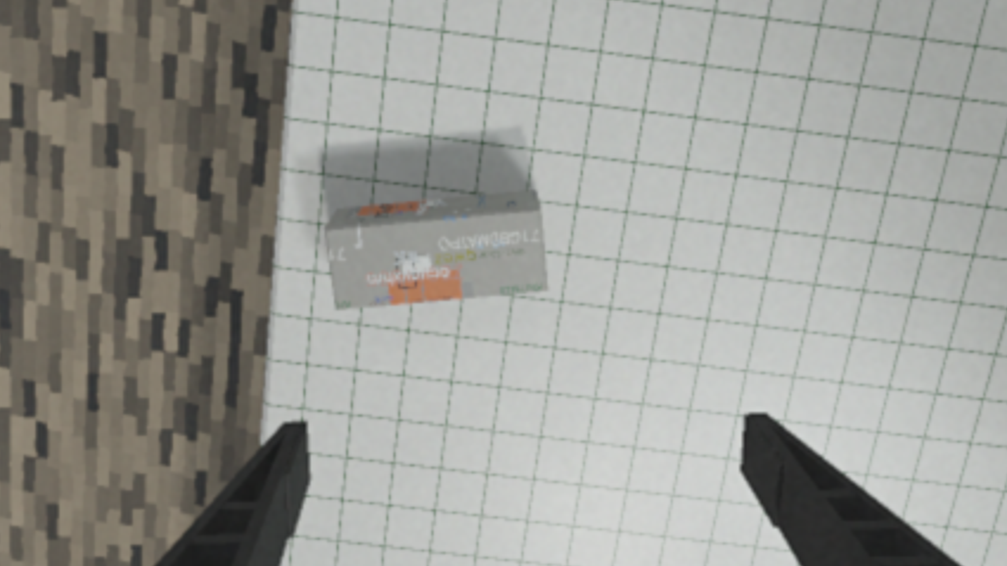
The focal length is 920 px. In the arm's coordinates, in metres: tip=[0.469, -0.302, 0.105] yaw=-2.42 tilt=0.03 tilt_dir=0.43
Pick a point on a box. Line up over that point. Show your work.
Box: pixel (437, 249)
Spot straight below the gripper: (507, 251)
Error right in the picture ≈ -0.019 m
Error up in the picture ≈ 0.001 m
Picture right, in the arm's axes = (cos(yaw), sin(yaw)) = (cos(-2.42), sin(-2.42)) = (-0.751, -0.661)
Picture up, in the arm's axes = (-sin(yaw), cos(yaw)) = (0.661, -0.751)
Move = error right × picture right + error up × picture up = -0.019 × (-0.751, -0.661) + 0.001 × (0.661, -0.751) = (0.015, 0.012) m
Target = tip + move = (0.469, -0.302) + (0.015, 0.012) = (0.484, -0.290) m
Length of the move = √(0.015² + 0.012²) = 0.019 m
Lined up to begin with (within 0.02 m)? 0.019 < 0.02, so yes
